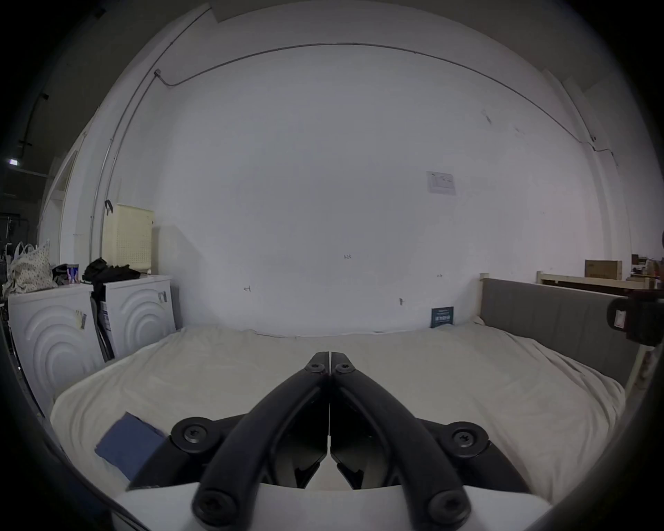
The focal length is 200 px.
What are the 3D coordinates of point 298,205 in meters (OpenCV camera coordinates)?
(-0.211, -0.377, 1.174)

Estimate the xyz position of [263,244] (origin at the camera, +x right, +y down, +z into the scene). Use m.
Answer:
(-0.431, -0.140, 1.184)

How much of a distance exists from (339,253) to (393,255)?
0.337 m

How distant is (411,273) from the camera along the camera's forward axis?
1.170 meters

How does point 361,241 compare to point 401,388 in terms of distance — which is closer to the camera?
point 401,388

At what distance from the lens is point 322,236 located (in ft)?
3.858

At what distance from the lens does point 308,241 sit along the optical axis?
3.865ft

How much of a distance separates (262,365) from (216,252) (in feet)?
2.830

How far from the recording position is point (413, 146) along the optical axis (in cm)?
114.6

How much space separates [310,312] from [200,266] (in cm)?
85.0

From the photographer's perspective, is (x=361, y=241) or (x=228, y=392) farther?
(x=361, y=241)

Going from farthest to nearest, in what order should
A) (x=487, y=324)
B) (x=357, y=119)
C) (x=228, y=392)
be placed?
1. (x=357, y=119)
2. (x=487, y=324)
3. (x=228, y=392)

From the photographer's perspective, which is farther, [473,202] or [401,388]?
[473,202]

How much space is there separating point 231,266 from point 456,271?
4.935ft

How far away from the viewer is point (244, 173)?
1.174 metres

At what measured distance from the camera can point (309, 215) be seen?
1174 millimetres

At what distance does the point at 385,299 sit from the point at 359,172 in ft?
2.682

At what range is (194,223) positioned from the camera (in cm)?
119.2

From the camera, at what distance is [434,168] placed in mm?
1149

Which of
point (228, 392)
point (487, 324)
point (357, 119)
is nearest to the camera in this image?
point (228, 392)

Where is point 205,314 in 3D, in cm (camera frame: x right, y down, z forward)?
(-90.6, 34.1, 120.1)

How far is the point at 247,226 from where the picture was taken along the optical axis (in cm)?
118.3

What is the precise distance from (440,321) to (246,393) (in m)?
1.203
